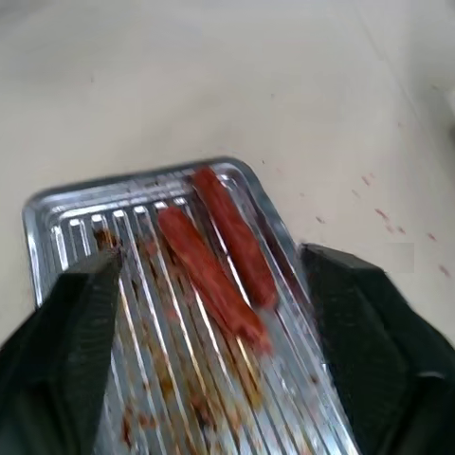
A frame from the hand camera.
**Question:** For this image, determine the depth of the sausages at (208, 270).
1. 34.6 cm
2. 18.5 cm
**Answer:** 2.

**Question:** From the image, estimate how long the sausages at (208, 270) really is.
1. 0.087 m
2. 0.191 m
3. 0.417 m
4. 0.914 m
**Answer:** 1.

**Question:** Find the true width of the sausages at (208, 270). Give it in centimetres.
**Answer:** 1.6 cm

